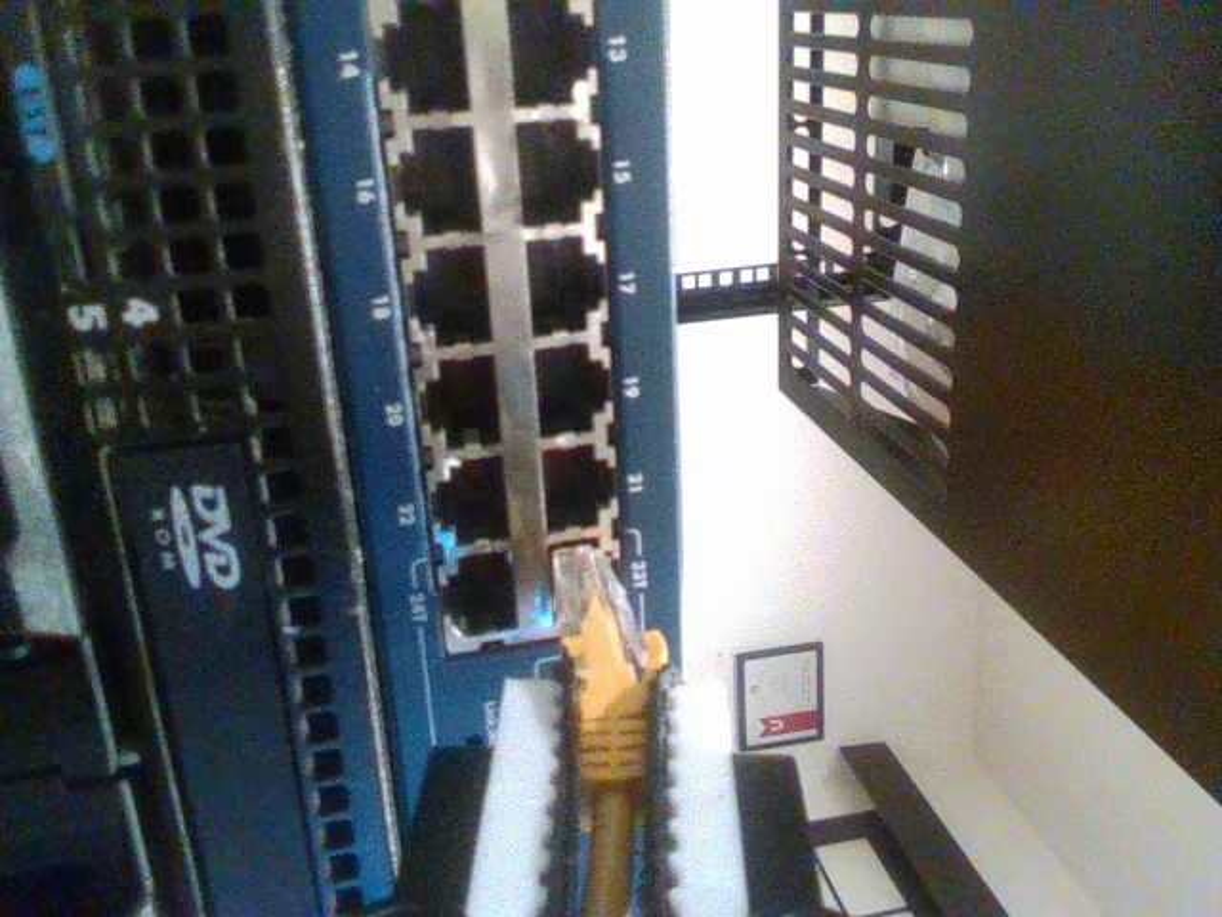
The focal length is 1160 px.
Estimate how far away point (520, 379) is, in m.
0.153
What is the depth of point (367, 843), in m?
0.161
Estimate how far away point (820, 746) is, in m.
2.905
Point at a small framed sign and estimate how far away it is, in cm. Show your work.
Pixel: (778, 682)
Endpoints: (738, 698), (822, 695)
Span in the image = √((822 - 738)² + (698 - 695)²) = 84 px
Actual span ≈ 21.5 cm
Distance from the camera = focal length · actual span / span in the image = 1160 · 21.5 / 84 = 296.9 cm
